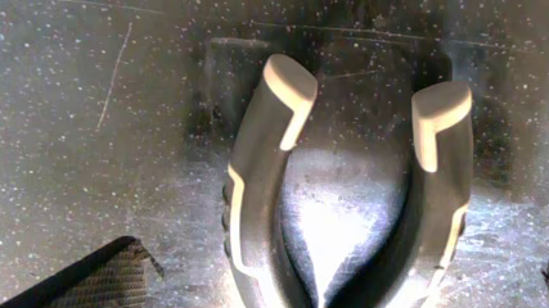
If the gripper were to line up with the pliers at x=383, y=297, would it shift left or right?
right
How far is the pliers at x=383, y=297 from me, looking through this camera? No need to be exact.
105 millimeters
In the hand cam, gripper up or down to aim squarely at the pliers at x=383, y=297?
down
